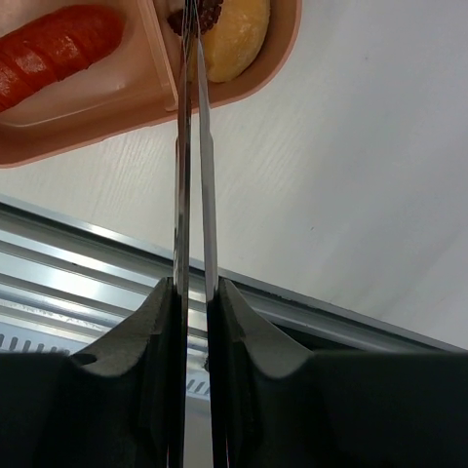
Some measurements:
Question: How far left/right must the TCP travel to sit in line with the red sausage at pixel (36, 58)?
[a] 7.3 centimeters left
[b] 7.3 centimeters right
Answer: a

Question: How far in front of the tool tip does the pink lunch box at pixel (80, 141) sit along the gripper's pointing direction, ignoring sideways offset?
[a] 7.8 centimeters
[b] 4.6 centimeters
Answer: a

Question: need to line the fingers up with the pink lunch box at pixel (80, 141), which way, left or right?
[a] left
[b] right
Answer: a

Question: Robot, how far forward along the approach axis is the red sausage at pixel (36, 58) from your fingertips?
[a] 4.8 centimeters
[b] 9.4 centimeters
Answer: b

